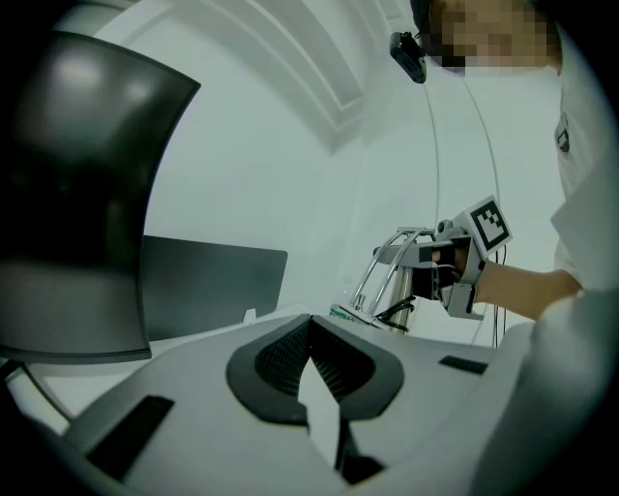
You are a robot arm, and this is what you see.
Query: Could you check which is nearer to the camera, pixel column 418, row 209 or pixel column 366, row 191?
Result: Pixel column 418, row 209
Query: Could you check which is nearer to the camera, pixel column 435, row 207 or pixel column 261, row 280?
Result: Pixel column 261, row 280
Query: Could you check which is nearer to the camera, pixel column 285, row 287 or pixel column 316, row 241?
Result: Pixel column 285, row 287
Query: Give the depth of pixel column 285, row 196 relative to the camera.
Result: 19.7 in
